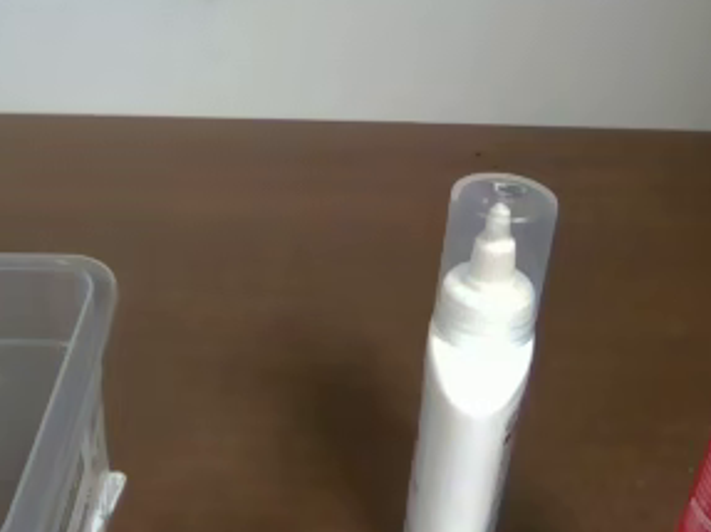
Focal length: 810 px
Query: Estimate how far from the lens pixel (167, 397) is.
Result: 0.36 m
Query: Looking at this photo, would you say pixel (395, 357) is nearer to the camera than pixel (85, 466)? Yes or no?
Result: no
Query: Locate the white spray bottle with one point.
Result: (479, 384)
